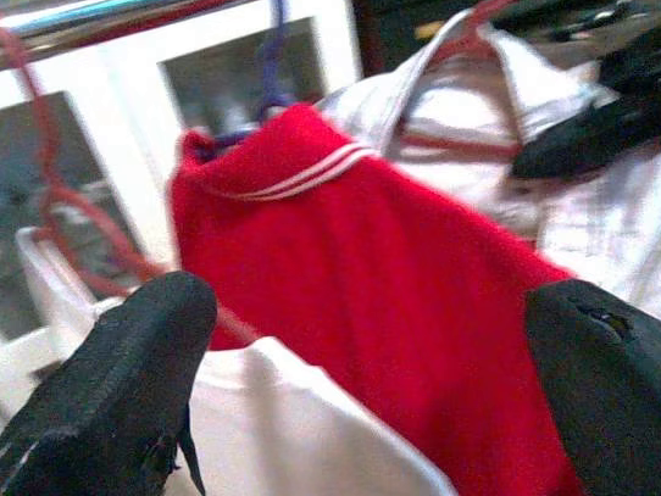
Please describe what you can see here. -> A slightly blurry view of clothes on hangers, with a red garment with a white-striped collar between white and pale ones, and black gripper fingers in front.
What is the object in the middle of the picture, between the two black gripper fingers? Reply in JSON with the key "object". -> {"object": "red shirt"}
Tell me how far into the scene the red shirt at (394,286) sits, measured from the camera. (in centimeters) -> 24.2
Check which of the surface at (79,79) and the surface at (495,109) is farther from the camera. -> surface at (79,79)
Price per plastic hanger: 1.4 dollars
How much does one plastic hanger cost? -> One plastic hanger costs 1.4 dollars.
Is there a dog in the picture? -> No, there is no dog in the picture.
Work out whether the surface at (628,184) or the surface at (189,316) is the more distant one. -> surface at (628,184)
